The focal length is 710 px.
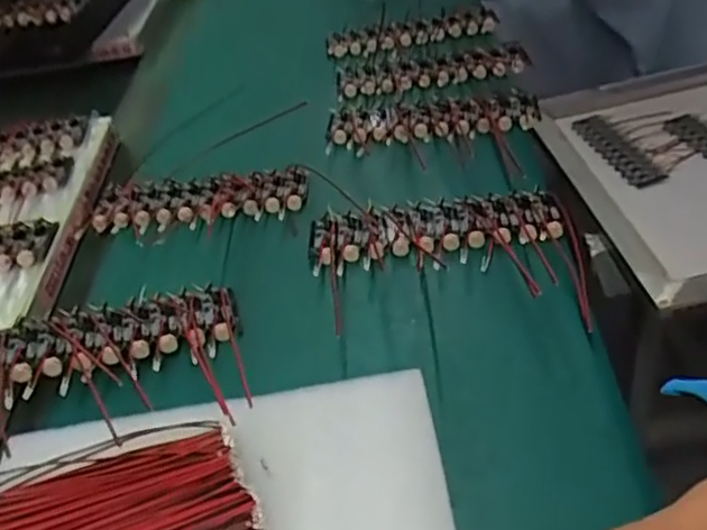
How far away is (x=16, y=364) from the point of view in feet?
1.286

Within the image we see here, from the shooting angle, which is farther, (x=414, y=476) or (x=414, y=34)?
(x=414, y=34)

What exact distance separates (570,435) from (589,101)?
2.532 ft

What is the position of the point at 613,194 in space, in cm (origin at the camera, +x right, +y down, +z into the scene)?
(31.6, -8.5, 86.1)

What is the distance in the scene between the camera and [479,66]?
60.9cm

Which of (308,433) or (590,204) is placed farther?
(590,204)

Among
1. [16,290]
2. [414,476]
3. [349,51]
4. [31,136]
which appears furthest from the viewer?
[349,51]

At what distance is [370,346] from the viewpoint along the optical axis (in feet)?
1.302

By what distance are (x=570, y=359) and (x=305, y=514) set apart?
0.153 metres

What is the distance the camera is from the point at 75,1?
73.8 centimetres

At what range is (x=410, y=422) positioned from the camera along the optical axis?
1.119 feet

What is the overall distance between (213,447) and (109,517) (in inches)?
2.08

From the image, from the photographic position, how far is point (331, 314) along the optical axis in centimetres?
41.7

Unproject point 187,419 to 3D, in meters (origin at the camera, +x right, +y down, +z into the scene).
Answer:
(-0.084, 0.078, 0.358)

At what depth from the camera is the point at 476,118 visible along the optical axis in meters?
0.547

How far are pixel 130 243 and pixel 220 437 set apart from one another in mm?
208

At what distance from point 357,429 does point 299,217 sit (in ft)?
0.643

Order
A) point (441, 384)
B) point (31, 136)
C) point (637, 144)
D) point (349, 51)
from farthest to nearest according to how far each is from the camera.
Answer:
point (637, 144) → point (349, 51) → point (31, 136) → point (441, 384)

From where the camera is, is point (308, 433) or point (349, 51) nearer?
point (308, 433)

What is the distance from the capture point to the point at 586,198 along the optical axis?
83.7cm

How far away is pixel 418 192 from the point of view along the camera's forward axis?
487 millimetres

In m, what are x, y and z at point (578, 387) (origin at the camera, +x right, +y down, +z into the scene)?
(0.109, 0.060, 0.342)

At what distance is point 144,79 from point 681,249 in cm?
62.4
